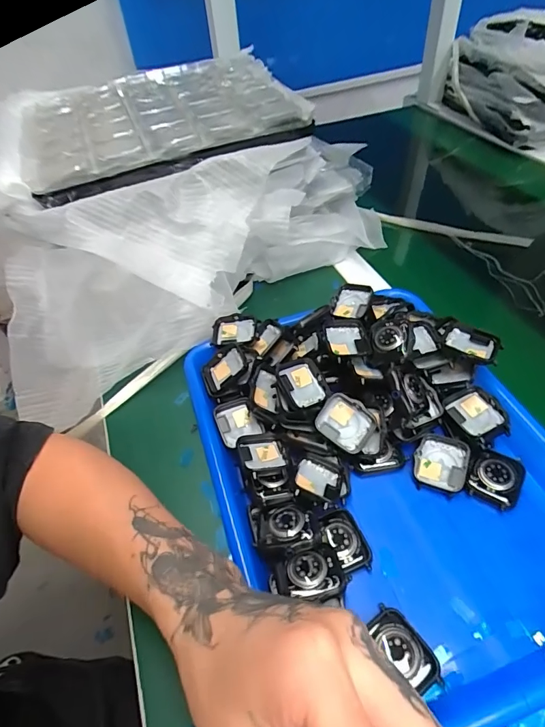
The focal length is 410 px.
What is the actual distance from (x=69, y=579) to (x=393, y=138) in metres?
1.210

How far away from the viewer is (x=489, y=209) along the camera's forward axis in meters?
0.811

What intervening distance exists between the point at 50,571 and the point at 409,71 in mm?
1786

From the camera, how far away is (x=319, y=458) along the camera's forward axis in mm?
331

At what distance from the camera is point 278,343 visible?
1.271 feet

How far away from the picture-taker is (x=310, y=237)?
18.91 inches

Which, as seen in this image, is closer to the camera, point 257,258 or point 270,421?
point 270,421

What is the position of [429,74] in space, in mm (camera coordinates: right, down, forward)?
(303, -557, 797)

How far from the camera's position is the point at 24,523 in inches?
11.39

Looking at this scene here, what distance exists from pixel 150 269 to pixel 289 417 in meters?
0.186

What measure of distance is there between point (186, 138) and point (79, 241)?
0.150 m

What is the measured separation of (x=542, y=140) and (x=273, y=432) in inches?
27.20

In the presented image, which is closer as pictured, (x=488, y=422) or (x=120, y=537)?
(x=120, y=537)

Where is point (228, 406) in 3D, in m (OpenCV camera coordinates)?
(-0.038, 0.037, 0.362)

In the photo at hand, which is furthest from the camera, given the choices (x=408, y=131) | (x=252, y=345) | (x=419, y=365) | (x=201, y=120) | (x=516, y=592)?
(x=408, y=131)

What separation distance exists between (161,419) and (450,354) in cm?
27.6

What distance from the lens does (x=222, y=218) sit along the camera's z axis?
0.392 m

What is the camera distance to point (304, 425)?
1.106ft

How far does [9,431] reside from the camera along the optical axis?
12.01 inches

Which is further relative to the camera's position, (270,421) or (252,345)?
(252,345)

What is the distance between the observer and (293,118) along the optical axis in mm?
418

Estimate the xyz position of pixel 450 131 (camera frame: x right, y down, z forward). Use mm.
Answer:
(371, -482, 859)

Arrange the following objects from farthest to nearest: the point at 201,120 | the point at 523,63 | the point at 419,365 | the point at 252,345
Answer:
the point at 523,63, the point at 201,120, the point at 252,345, the point at 419,365
